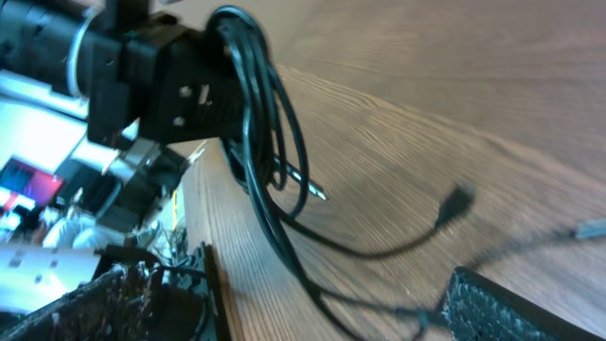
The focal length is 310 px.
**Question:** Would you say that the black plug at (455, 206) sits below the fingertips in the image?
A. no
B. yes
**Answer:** A. no

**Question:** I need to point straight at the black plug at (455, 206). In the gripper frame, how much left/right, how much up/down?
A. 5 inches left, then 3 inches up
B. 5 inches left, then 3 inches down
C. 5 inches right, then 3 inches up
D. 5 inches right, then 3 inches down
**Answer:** D. 5 inches right, then 3 inches down

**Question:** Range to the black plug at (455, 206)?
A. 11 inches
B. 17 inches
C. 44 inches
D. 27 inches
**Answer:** A. 11 inches

